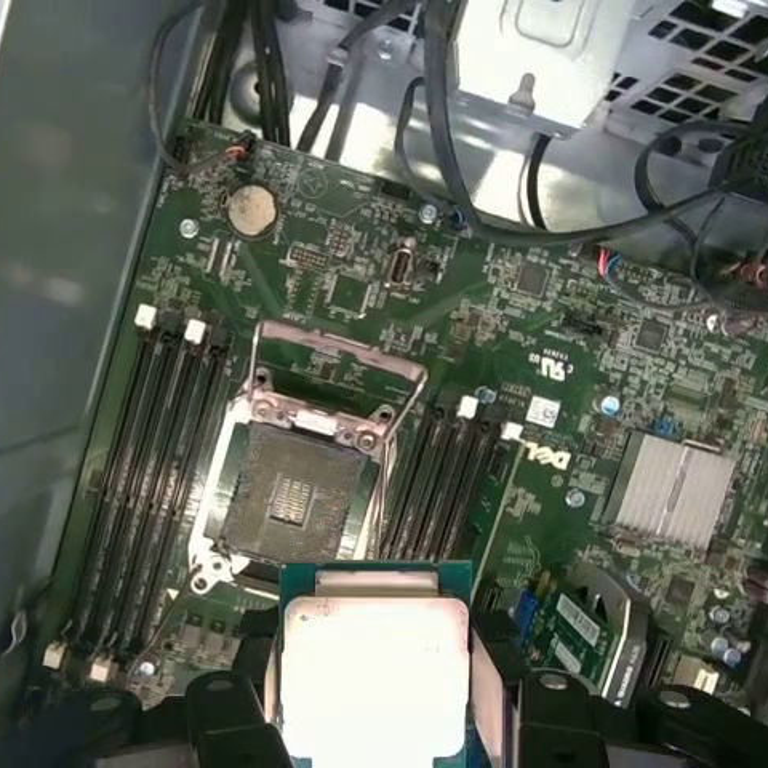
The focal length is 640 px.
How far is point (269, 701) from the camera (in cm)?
11.6
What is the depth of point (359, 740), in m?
0.141
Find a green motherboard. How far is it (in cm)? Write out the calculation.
Location: (581, 384)
Endpoints: (104, 390), (743, 585)
Span in the image = sqrt((743 - 104)**2 + (585 - 390)**2) = 668 px
Actual span ~ 30.3 cm
Distance from the camera = focal length * actual span / span in the image = 640 * 30.3 / 668 = 29.0 cm
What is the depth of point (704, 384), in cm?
28.3
